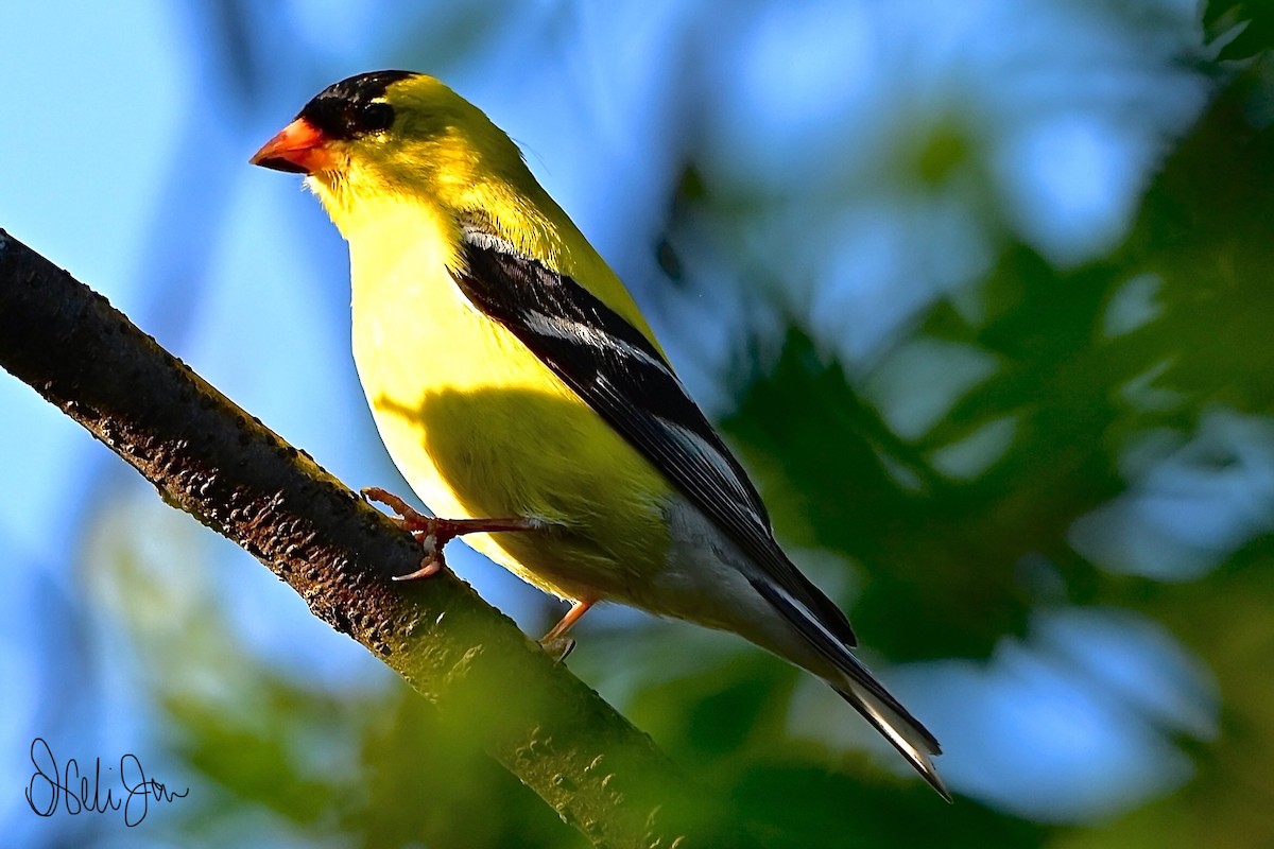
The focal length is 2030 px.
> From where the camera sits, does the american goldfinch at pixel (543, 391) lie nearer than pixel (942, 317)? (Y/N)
N
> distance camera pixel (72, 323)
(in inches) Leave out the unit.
8.1
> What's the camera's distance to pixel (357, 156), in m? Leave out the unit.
0.305
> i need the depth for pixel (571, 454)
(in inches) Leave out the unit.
10.6
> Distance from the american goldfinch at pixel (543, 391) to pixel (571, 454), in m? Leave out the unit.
0.010
